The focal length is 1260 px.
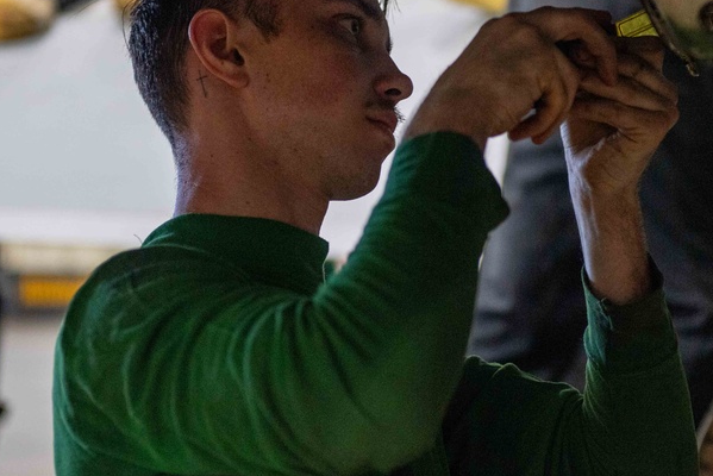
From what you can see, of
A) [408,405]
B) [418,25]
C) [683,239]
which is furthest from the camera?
[418,25]

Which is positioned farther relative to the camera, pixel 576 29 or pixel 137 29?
pixel 137 29

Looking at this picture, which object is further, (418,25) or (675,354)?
(418,25)

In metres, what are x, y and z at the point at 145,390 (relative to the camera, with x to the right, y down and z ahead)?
(-0.12, 0.09, 0.73)

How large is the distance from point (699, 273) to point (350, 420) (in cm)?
131

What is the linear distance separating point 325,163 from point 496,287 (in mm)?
1204

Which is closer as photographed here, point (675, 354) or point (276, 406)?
point (276, 406)

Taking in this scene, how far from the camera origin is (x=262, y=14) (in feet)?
2.86

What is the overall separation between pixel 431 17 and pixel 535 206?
1.46 metres

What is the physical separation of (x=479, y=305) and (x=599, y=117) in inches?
46.6

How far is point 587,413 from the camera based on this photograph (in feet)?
3.27

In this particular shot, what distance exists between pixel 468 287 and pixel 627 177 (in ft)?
0.85

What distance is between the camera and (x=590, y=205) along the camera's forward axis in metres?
0.94

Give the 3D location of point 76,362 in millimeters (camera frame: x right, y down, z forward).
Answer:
(-172, 76, 784)

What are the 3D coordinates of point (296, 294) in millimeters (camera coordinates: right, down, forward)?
(-40, 38, 845)

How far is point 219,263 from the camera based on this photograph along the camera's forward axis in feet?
2.69

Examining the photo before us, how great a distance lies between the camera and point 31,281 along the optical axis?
7.15 meters

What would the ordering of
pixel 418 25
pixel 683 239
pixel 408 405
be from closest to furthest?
pixel 408 405 < pixel 683 239 < pixel 418 25

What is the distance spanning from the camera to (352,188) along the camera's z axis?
2.85ft

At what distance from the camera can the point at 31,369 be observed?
6.09 m

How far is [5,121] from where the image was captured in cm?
348

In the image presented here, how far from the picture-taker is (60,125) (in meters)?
3.43

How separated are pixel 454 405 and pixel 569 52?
0.34m
